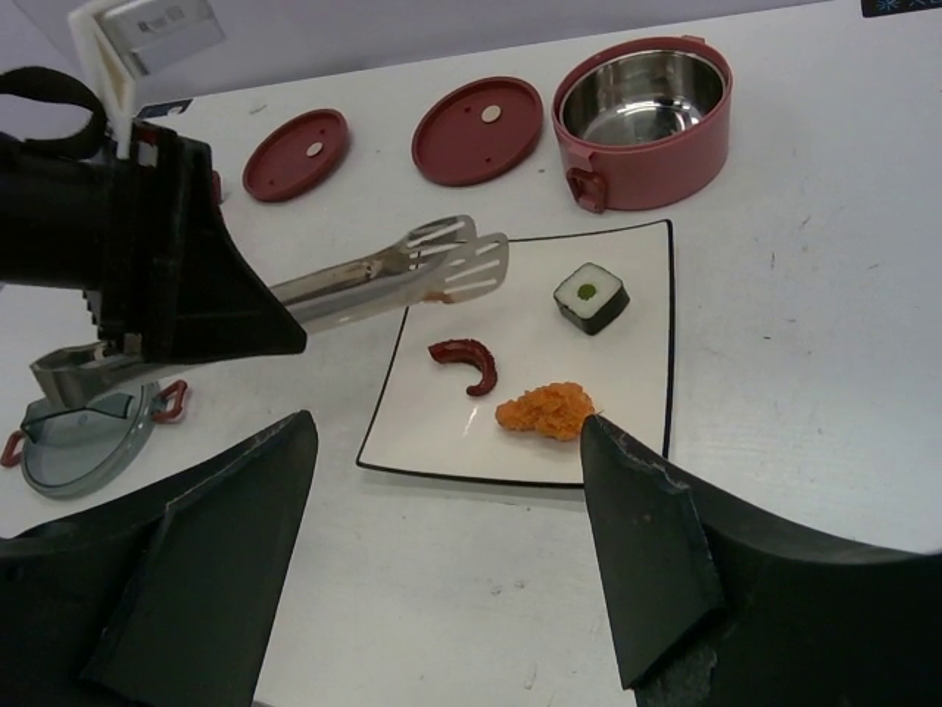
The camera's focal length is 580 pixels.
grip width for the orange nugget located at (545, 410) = 3.2 centimeters.
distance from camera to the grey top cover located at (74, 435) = 54.3 centimeters.
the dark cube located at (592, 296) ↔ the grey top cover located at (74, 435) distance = 49.6 centimeters.
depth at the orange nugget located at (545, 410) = 37.1 centimeters.
